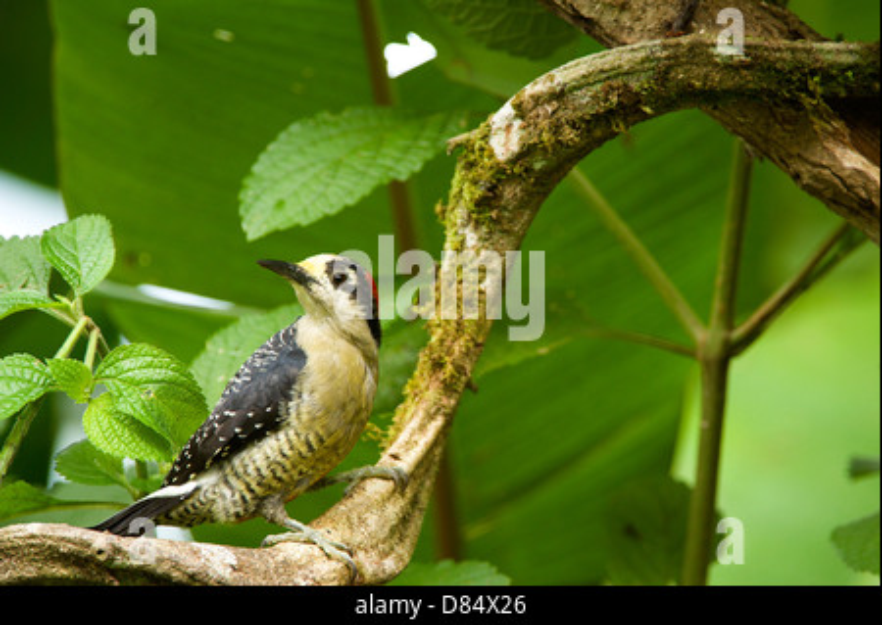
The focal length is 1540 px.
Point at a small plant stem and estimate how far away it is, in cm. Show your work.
Pixel: (718, 377)
Edge pixels: (694, 584), (741, 145)
Span in the image = √((741 - 694)² + (584 - 145)²) = 442 px
Physical span ≈ 22.8 cm
Depth = focal length · physical span / span in the image = 1540 · 22.8 / 442 = 79.4 cm
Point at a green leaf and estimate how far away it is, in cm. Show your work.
Pixel: (336, 163)
Edge pixels: (240, 208), (459, 114)
Span in the image = √((459 - 240)² + (208 - 114)²) = 238 px
Physical span ≈ 11.3 cm
Depth = focal length · physical span / span in the image = 1540 · 11.3 / 238 = 73.1 cm
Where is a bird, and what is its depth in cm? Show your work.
Pixel: (283, 416)
Edge pixels: (193, 526), (373, 283)
Span in the image = √((373 - 193)² + (526 - 283)²) = 302 px
Physical span ≈ 12.6 cm
Depth = focal length · physical span / span in the image = 1540 · 12.6 / 302 = 64.3 cm
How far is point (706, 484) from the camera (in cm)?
81.0
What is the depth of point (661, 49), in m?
0.64
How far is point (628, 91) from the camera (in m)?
0.65
